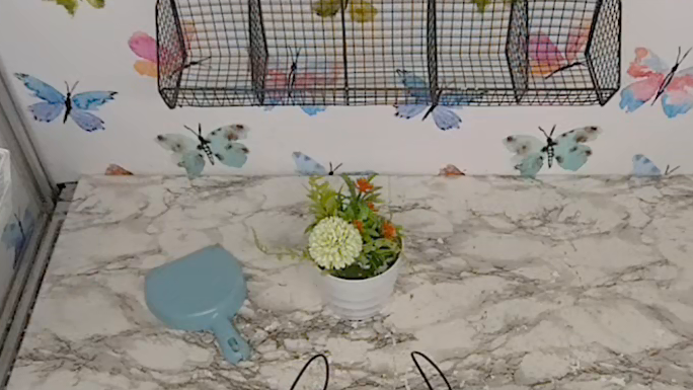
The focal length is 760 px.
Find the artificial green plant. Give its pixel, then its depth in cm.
(348, 234), 93.3 cm
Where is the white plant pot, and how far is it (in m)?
(355, 298), 1.034 m
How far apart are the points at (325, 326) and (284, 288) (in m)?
0.09
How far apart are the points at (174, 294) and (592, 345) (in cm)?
59.6
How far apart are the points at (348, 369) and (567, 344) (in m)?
0.31
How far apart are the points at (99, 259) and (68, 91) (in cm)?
25.2
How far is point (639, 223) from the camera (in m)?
1.20
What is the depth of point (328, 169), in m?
1.26
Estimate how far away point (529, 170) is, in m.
1.26
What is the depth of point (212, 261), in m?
1.15
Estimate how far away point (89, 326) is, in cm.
107.8
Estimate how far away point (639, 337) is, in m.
1.06
